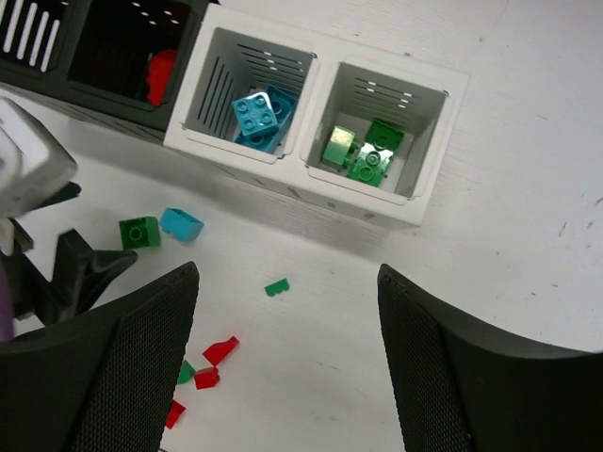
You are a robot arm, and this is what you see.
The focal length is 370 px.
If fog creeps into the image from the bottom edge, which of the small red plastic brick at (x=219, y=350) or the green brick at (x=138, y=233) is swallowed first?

The small red plastic brick.

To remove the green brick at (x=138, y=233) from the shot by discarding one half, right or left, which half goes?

Left.

